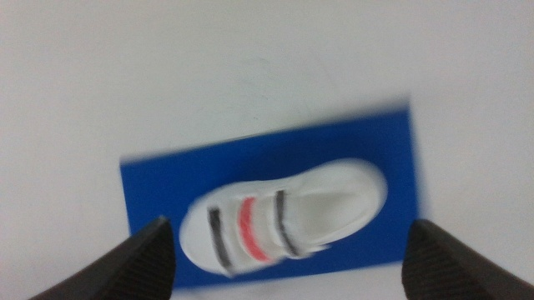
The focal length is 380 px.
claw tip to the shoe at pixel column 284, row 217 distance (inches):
4.0
